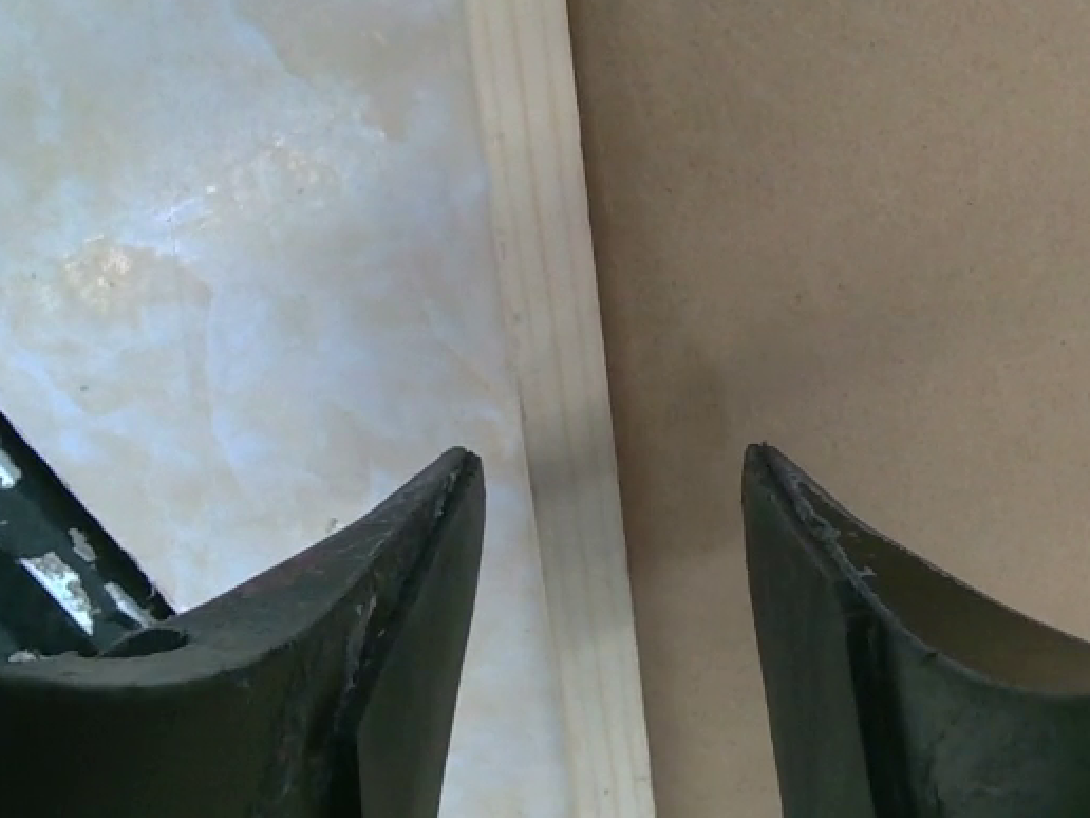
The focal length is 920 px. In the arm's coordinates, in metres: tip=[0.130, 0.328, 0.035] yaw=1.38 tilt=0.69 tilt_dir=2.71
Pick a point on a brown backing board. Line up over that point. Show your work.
Brown backing board: at (1055, 98)
Where the gripper would land: (598, 437)
Offset right in the picture ≈ 0.086 m
Offset up in the picture ≈ 0.060 m
Picture right, in the arm's axes = (cos(yaw), sin(yaw)) = (cos(1.38), sin(1.38)) = (0.190, 0.982)
Picture up, in the arm's axes = (-sin(yaw), cos(yaw)) = (-0.982, 0.190)
Move = offset right · picture right + offset up · picture up = 0.086 · (0.190, 0.982) + 0.060 · (-0.982, 0.190) = (-0.043, 0.096) m
Goal = tip + move = (0.130, 0.328) + (-0.043, 0.096) = (0.087, 0.424) m
Distance to move = √((-0.043)² + 0.096²) = 0.105 m
Lined up already (within 0.02 m)? 0.105 ≥ 0.02, so no
